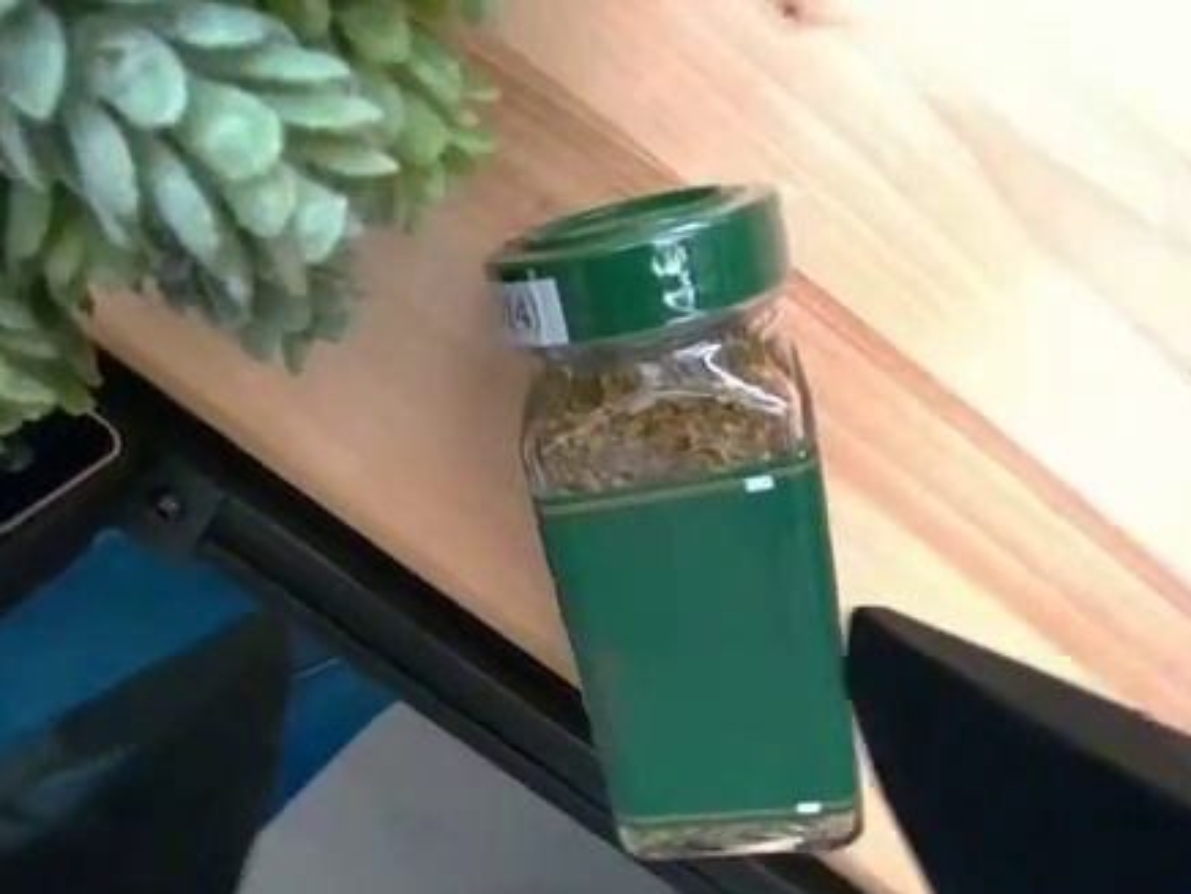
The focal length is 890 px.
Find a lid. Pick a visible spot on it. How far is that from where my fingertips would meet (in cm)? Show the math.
Where the fingertips would meet: at (582, 647), depth ≈ 10.9 cm
Lid: at (640, 263), depth ≈ 11.4 cm
Forward = object depth - fingertip depth = 11.4 - 10.9 = 0.5 cm
Right of the fingertips ≈ 0.8 cm
Down from the fingertips ≈ -4.9 cm
Distance = √(forward² + right² + down²) = √(0.5² + 0.8² + (-4.9)²) = 5.0 cm
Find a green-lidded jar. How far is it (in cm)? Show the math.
Pixel: (670, 441)
Edges: (547, 553), (822, 507)
Apparent span = √((822 - 547)² + (553 - 507)²) = 279 px
True span ≈ 4.0 cm
Depth = focal length × true span / apparent span = 890 × 4.0 / 279 = 12.8 cm
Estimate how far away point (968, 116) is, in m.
0.140
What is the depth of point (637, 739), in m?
0.141
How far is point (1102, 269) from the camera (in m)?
0.146
